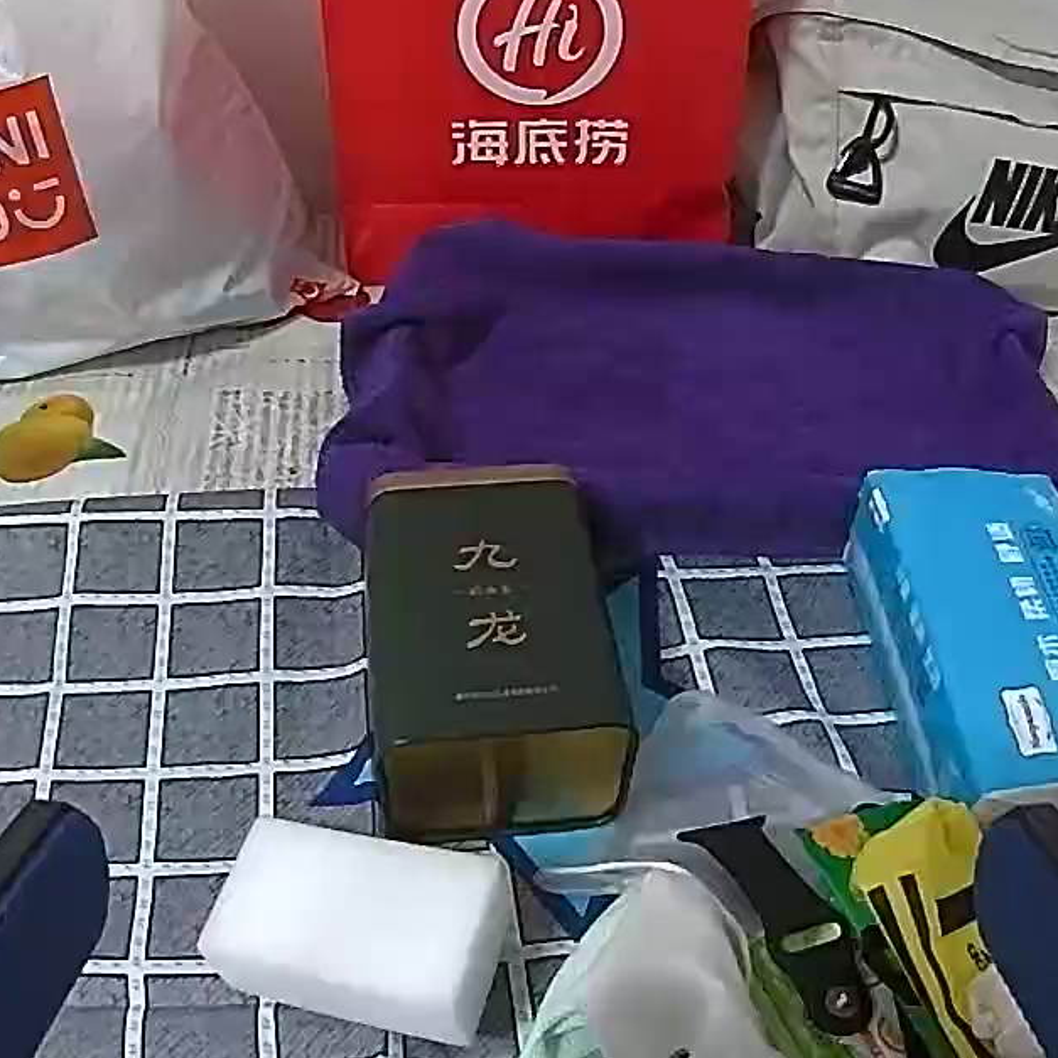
For the longest reach from an image edge to the white glove, should the arm enter from the right or left edge?
left
Would choosing the blue tissue pack be an error if the request was for whichever of the blue tissue pack and the white sponge block at 358,927 is further left in the image?
yes
Suppose the wrist-camera picture is spun 180 degrees. Of the blue tissue pack or the white glove, which ends up closer to the image's top?
the white glove
From the viewpoint of someone looking back toward the camera, is the white glove right of the blue tissue pack?
yes
